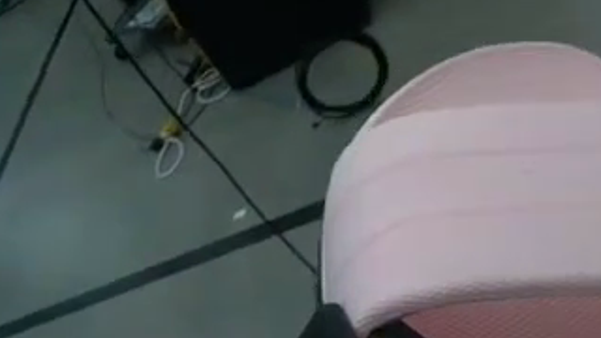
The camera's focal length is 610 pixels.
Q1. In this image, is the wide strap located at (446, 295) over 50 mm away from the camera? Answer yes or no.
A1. yes

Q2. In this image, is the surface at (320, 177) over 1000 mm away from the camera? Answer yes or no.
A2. yes

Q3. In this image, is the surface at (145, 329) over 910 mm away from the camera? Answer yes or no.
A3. yes

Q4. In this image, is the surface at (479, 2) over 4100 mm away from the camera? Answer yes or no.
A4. no

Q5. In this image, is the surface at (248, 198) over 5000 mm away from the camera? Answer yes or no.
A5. no

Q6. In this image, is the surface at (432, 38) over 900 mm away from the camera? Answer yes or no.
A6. yes

